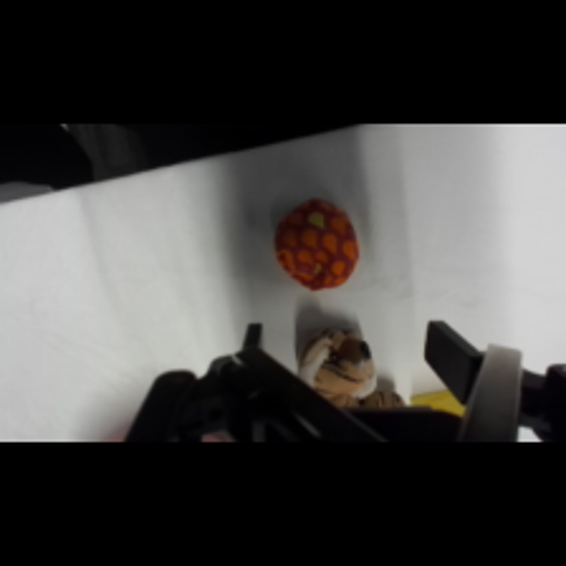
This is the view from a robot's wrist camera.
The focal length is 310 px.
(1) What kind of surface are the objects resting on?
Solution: A plain white surface
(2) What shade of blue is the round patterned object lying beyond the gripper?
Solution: It isn't blue; it's orange and red.
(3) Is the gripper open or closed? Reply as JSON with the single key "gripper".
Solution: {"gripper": "open"}
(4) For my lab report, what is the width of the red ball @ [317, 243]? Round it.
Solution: 6 cm.
